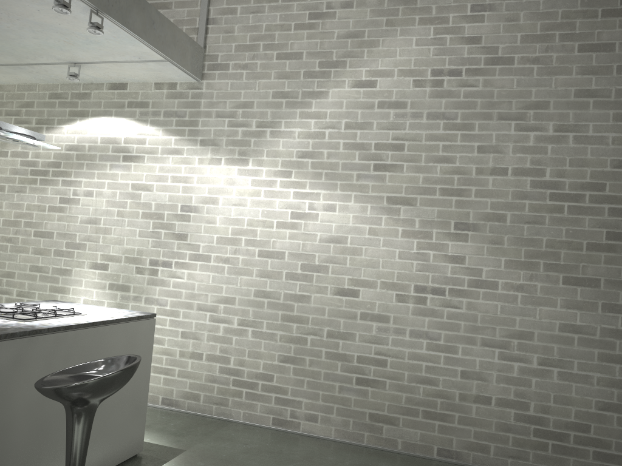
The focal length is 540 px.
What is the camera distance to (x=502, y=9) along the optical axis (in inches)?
167

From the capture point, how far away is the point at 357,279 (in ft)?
14.5

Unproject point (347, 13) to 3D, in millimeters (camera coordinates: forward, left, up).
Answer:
(4602, -314, 1876)

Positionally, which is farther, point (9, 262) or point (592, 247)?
point (9, 262)

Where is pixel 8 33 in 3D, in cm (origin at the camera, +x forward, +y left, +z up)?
(420, 235, 155)

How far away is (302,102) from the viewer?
4.67m

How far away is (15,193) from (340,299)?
3.55m

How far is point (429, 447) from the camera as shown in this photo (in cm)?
417

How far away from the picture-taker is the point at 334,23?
15.2ft

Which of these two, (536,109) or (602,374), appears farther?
(536,109)

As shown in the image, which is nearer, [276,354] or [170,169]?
[276,354]

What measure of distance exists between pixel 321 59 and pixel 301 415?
302 centimetres

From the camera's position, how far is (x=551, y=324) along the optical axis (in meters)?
3.98

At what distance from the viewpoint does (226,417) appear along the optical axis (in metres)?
4.67

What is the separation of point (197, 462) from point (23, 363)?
1.52 meters

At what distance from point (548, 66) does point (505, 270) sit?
1596 millimetres

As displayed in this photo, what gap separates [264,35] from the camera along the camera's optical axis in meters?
4.81

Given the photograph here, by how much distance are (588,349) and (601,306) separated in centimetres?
33

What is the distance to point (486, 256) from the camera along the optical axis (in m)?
4.14

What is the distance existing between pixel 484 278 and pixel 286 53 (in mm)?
2553

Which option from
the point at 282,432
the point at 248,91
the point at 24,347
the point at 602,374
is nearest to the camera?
the point at 24,347

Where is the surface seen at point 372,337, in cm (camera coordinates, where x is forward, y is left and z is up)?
(435, -49, -85)

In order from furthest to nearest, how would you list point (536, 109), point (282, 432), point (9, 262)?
point (9, 262) → point (282, 432) → point (536, 109)
